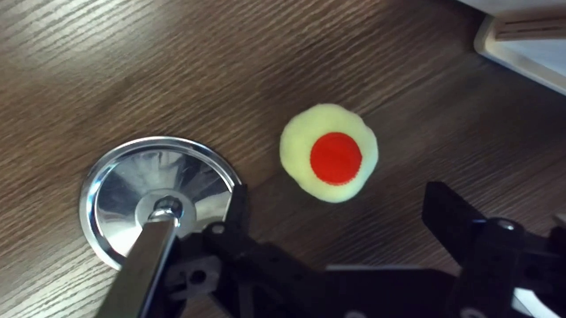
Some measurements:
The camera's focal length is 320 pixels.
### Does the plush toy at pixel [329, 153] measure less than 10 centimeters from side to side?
yes

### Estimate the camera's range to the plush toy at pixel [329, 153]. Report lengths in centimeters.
18.0

